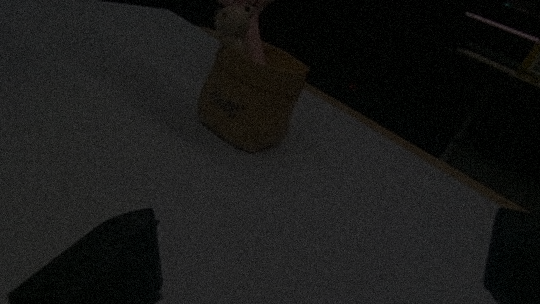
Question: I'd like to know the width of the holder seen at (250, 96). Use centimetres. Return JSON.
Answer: {"result_cm": 7.7}

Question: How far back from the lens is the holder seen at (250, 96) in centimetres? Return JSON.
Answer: {"result_cm": 28.8}

